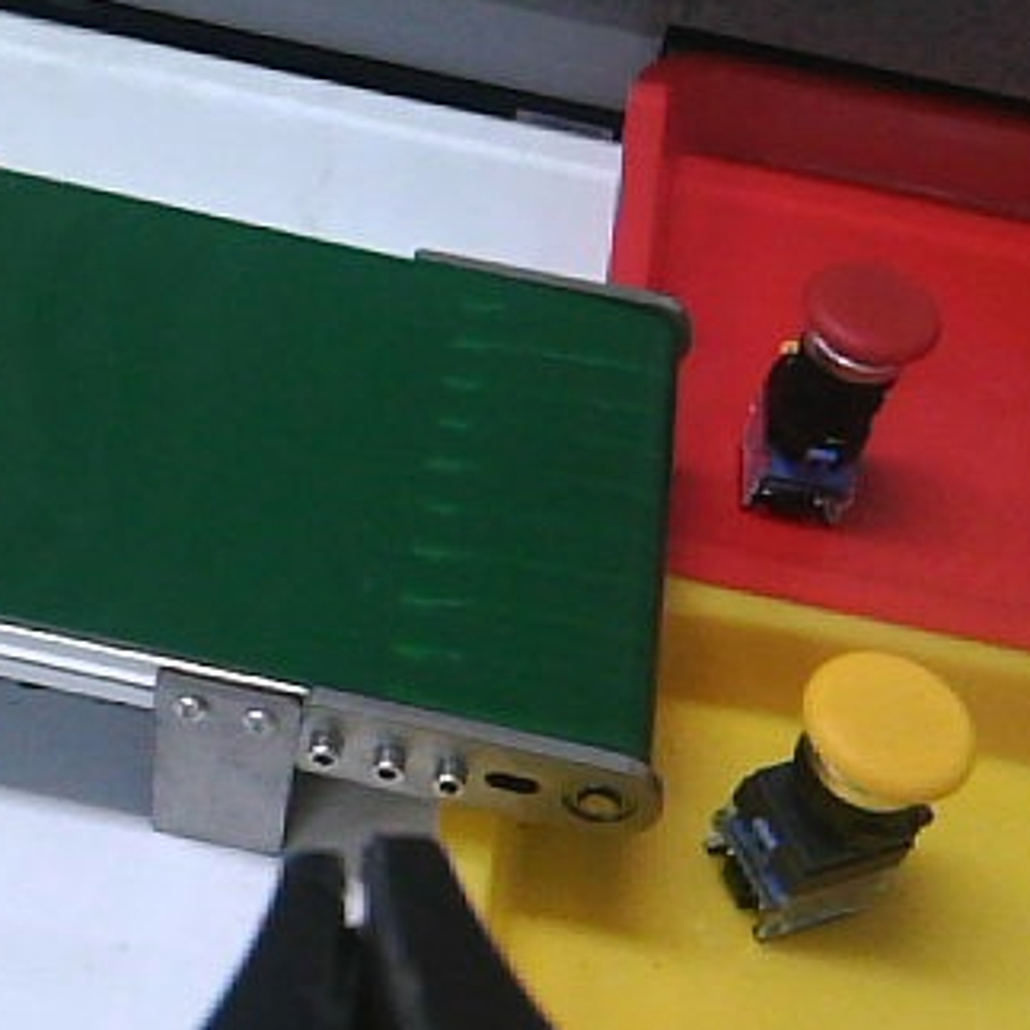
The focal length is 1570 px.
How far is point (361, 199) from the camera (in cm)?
56.1
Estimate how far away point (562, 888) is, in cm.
39.2
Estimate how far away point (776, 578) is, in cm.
42.6
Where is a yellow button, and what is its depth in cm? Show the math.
Pixel: (891, 728)
Edges: (808, 730), (974, 730)
Span in the image = 974 - 808 = 166 px
True span ≈ 3.6 cm
Depth = focal length · true span / span in the image = 1570 · 3.6 / 166 = 34.0 cm
